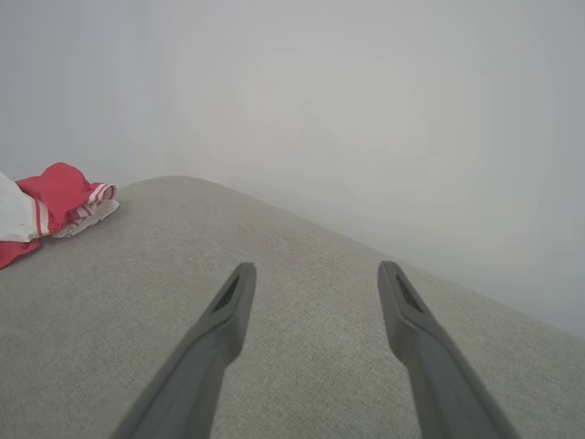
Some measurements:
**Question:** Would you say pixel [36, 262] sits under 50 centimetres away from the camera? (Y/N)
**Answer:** Y.

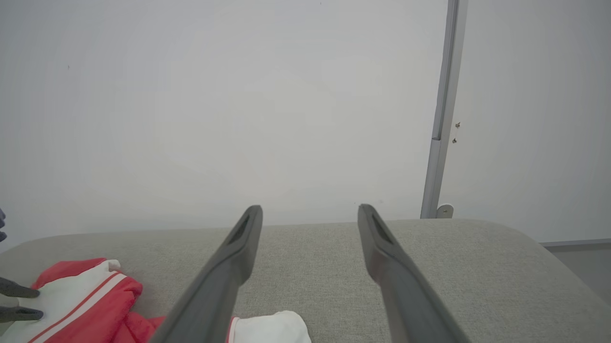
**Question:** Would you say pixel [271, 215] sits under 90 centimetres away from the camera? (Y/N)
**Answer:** Y.

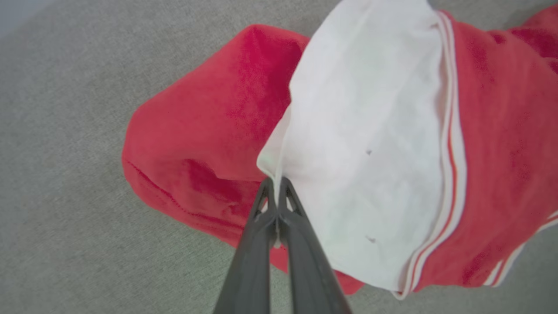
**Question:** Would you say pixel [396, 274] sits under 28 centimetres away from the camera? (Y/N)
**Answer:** Y.

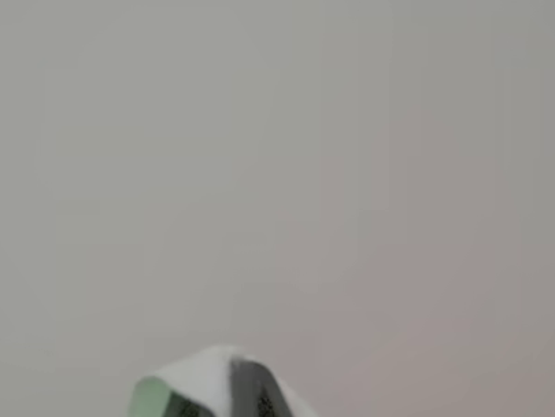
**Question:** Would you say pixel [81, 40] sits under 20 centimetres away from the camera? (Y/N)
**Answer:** N.

